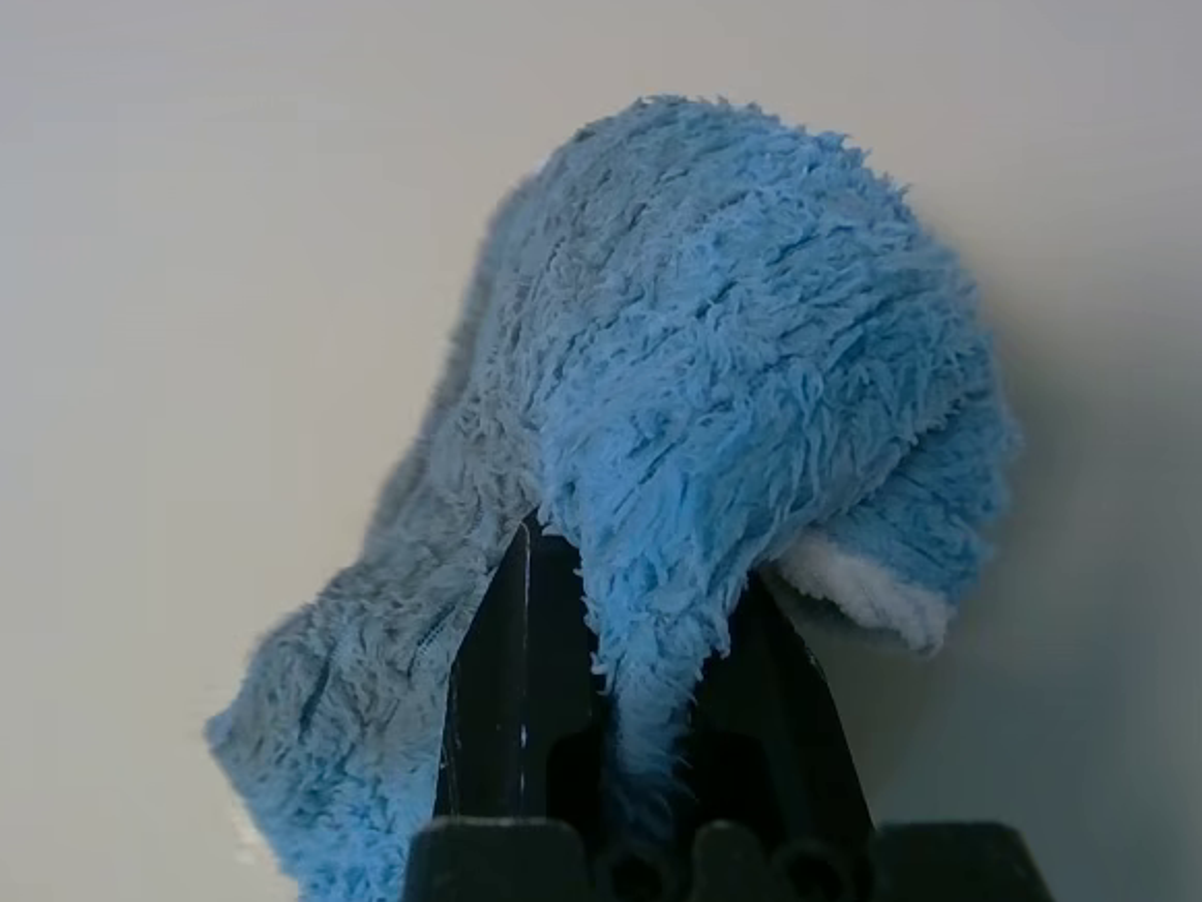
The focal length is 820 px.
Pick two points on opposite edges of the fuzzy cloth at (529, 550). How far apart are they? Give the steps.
True span: about 12.7 cm
Endpoints: (222, 765), (953, 254)
Span in the image = sqrt((953 - 222)^2 + (765 - 254)^2) = 892 px
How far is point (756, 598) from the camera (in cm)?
9.6
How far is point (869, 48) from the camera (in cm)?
16.5
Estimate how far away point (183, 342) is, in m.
0.199
